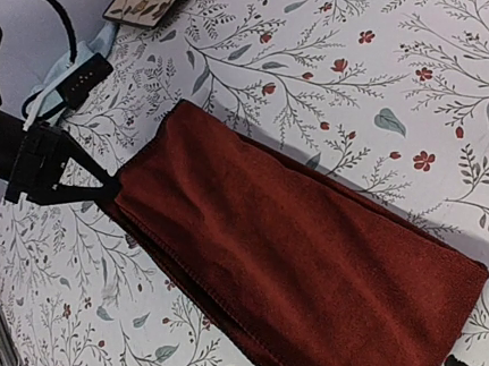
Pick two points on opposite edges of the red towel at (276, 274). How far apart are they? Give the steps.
Real size: about 14.9 cm
Edges: (236, 345), (331, 180)
Size in pixels = sqrt((331 - 236)^2 + (345 - 180)^2) = 190 px
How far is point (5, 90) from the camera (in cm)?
56.0
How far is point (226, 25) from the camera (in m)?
0.441
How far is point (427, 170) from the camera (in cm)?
27.9
